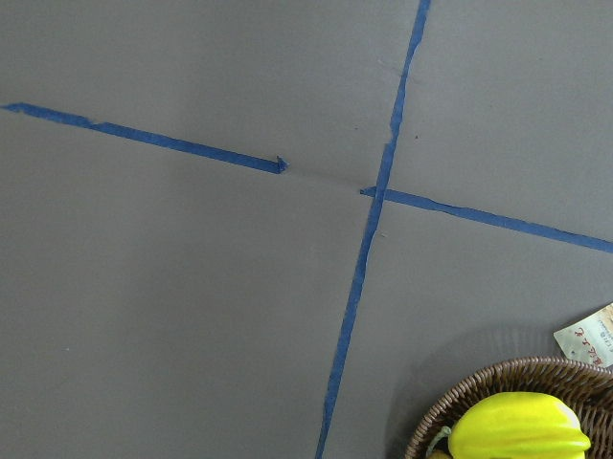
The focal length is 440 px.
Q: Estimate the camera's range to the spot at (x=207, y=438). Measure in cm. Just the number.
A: 38.2
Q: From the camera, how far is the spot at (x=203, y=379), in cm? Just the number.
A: 38.6
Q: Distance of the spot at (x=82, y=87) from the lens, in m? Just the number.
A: 0.401
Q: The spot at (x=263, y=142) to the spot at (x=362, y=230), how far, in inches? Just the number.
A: 4.7
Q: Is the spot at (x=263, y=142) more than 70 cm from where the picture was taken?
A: no
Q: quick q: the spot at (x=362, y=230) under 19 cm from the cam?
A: no
